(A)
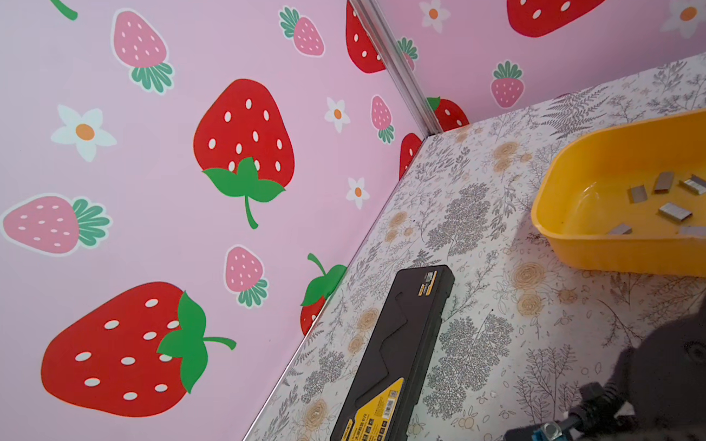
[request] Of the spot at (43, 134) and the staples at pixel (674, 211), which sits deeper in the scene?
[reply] The spot at (43, 134).
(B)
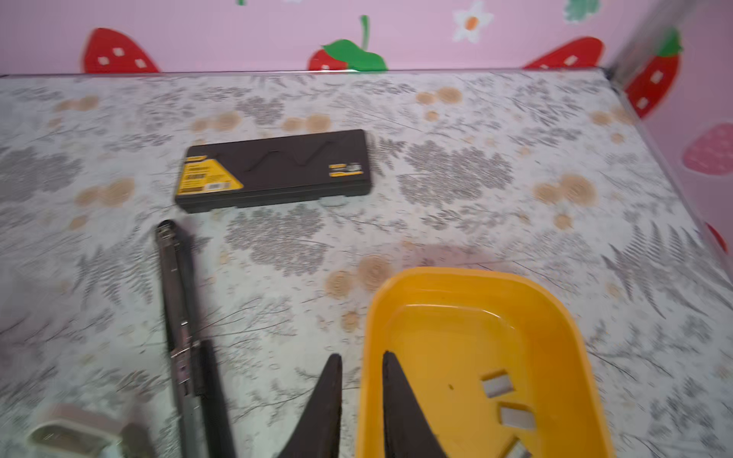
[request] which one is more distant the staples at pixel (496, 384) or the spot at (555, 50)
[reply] The spot at (555, 50).
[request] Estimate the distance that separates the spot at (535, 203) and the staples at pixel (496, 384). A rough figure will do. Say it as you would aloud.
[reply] Eight inches.
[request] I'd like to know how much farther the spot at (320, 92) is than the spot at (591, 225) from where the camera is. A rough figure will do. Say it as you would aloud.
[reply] Five inches.
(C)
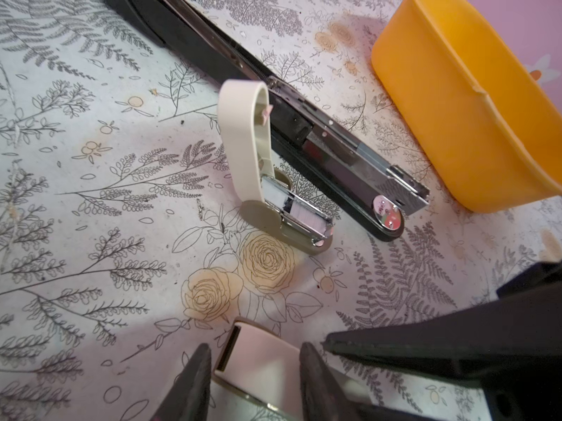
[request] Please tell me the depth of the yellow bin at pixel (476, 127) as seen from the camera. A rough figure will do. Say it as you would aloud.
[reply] Nine inches.
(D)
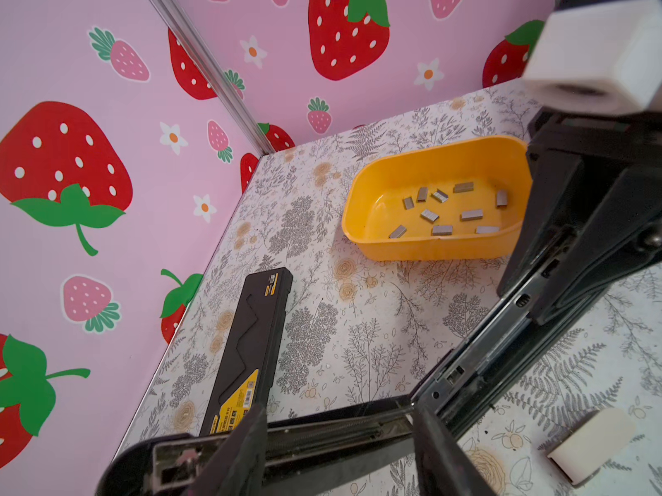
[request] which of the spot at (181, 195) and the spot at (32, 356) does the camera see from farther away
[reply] The spot at (181, 195).
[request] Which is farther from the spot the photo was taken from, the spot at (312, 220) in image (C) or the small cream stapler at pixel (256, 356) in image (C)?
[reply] The spot at (312, 220) in image (C).
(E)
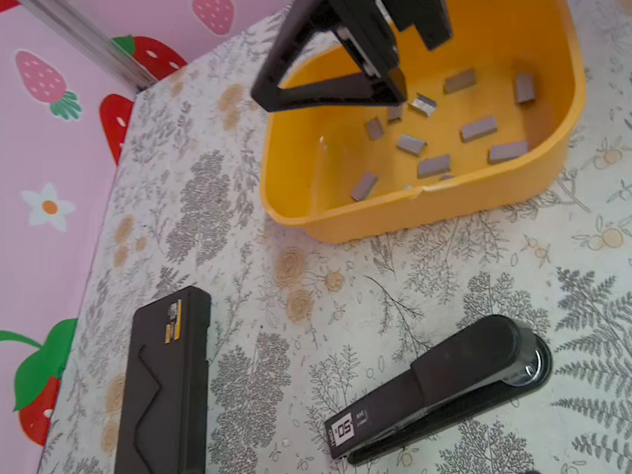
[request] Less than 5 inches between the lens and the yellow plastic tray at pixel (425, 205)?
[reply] No.
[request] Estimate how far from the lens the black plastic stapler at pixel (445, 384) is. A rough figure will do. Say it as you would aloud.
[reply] Eight inches.
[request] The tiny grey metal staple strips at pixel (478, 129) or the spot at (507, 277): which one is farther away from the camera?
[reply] The tiny grey metal staple strips at pixel (478, 129).
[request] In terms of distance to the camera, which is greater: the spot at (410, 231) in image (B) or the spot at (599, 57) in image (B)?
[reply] The spot at (599, 57) in image (B).
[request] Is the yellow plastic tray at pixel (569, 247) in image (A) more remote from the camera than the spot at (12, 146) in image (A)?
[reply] No.
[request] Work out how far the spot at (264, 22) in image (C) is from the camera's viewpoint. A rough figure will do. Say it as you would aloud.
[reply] Ten inches.
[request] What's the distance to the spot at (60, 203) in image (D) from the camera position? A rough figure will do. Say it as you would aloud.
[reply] Eighteen inches.
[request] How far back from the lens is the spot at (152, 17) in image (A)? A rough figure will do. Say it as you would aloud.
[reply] Twenty-two inches.
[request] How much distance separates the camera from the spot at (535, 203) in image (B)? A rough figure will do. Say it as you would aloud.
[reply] Thirteen inches.
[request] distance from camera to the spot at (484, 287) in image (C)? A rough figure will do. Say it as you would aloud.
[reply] Nine inches.
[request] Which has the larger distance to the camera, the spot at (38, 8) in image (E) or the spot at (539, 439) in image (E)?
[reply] The spot at (38, 8) in image (E).
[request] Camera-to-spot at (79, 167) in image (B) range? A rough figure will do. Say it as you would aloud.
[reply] Fifteen inches.
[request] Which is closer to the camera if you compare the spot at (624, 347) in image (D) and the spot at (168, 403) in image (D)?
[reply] The spot at (624, 347) in image (D).
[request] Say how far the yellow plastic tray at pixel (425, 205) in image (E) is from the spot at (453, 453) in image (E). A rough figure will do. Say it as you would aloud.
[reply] Six inches.
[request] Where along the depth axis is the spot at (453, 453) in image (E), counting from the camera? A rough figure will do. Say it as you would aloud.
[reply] Nine inches.
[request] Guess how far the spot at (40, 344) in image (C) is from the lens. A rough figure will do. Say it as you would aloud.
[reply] Three inches.
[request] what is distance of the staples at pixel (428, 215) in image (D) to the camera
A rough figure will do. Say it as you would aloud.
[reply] Seventeen inches.
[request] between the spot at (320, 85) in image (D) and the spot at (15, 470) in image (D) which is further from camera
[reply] The spot at (320, 85) in image (D).
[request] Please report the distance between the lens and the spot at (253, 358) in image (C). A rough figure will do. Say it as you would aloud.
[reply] Four inches.
